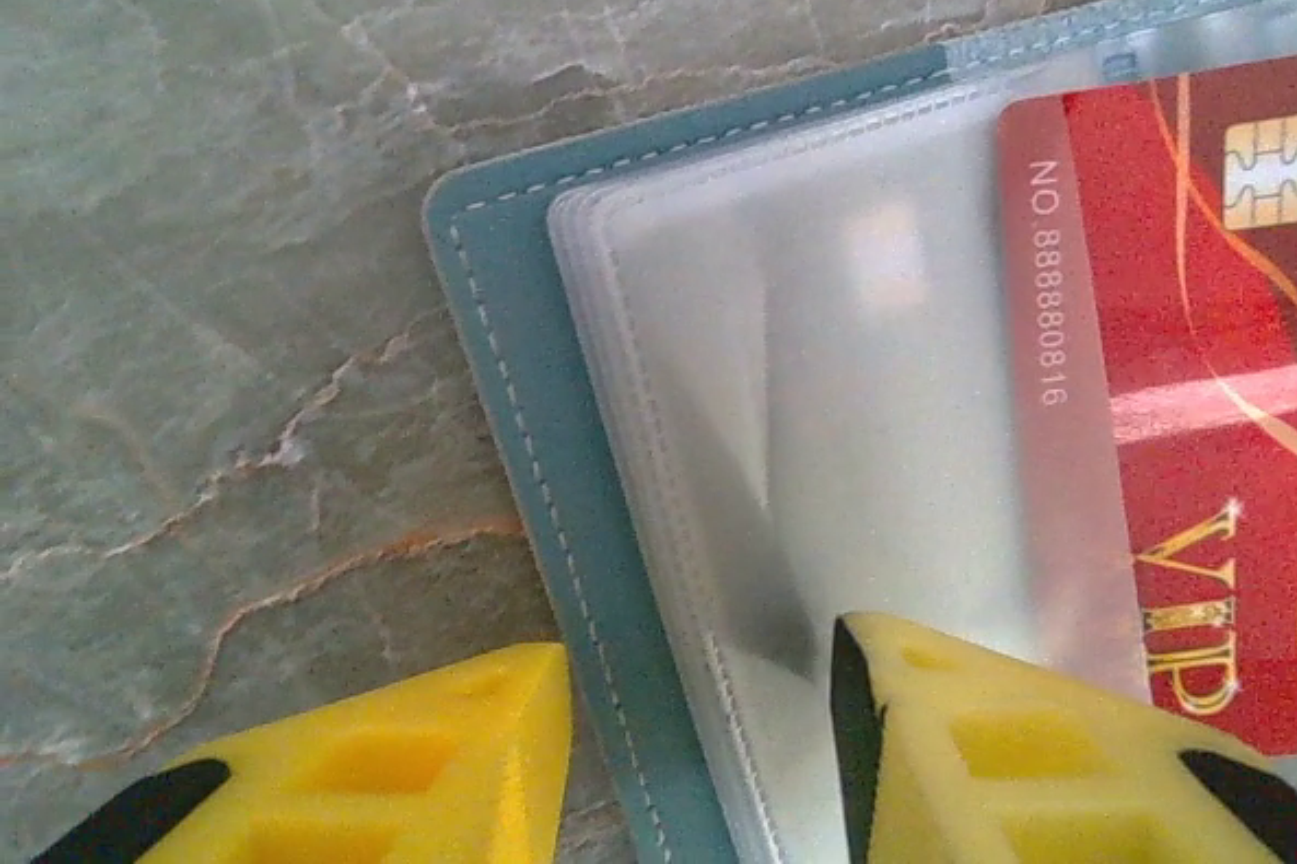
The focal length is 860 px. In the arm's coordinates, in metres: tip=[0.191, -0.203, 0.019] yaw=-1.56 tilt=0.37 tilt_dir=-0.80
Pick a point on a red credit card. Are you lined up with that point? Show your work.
Red credit card: at (1204, 219)
Spot straight below the gripper: (689, 637)
Offset right in the image ≈ 0.054 m
Offset up in the image ≈ 0.046 m
Image right, in the arm's axes = (cos(yaw), sin(yaw)) = (cos(-1.56), sin(-1.56)) = (0.011, -1.000)
Image up, in the arm's axes = (-sin(yaw), cos(yaw)) = (1.000, 0.011)
Move = offset right × image right + offset up × image up = 0.054 × (0.011, -1.000) + 0.046 × (1.000, 0.011) = (0.047, -0.053) m
New position = tip + move = (0.191, -0.203) + (0.047, -0.053) = (0.238, -0.256) m
Distance to move = √(0.047² + (-0.053)²) = 0.071 m
Lined up (within 0.02 m)? 0.071 ≥ 0.02, so no
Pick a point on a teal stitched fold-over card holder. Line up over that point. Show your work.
Teal stitched fold-over card holder: at (488, 208)
Spot straight below the gripper: (689, 637)
Offset right in the image ≈ -0.019 m
Offset up in the image ≈ 0.049 m
Image right, in the arm's axes = (cos(yaw), sin(yaw)) = (cos(-1.56), sin(-1.56)) = (0.011, -1.000)
Image up, in the arm's axes = (-sin(yaw), cos(yaw)) = (1.000, 0.011)
Move = offset right × image right + offset up × image up = -0.019 × (0.011, -1.000) + 0.049 × (1.000, 0.011) = (0.049, 0.020) m
New position = tip + move = (0.191, -0.203) + (0.049, 0.020) = (0.240, -0.183) m
Distance to move = √(0.049² + 0.020²) = 0.053 m
Already lined up (within 0.02 m)? 0.053 ≥ 0.02, so no
